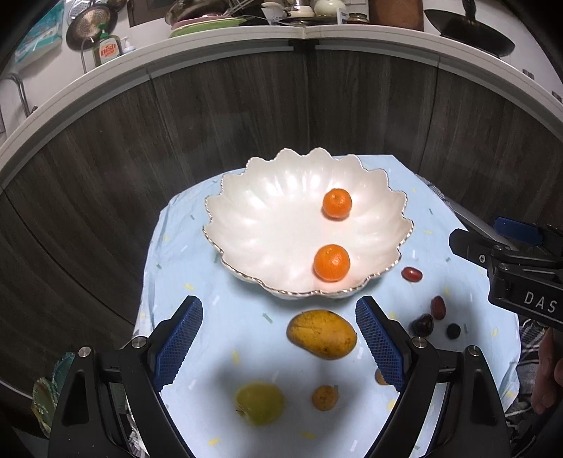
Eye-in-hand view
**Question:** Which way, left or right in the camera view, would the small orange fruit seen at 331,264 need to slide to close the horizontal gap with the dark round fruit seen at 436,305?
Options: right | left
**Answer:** right

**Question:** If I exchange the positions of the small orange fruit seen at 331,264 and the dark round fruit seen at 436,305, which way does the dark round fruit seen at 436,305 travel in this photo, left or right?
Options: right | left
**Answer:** left

